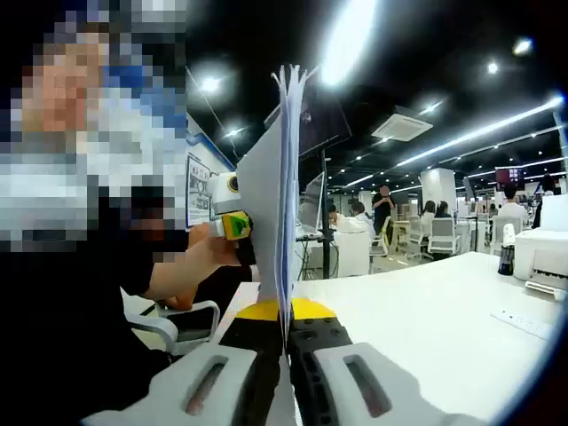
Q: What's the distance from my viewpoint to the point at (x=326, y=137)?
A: I'd estimate 69.6 centimeters.
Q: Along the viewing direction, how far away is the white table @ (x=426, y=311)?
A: It's roughly 28.8 centimeters from the lens.
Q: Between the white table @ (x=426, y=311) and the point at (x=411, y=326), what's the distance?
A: They're about 7.8 centimeters apart.
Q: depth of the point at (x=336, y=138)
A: Approximately 65.7 centimeters.
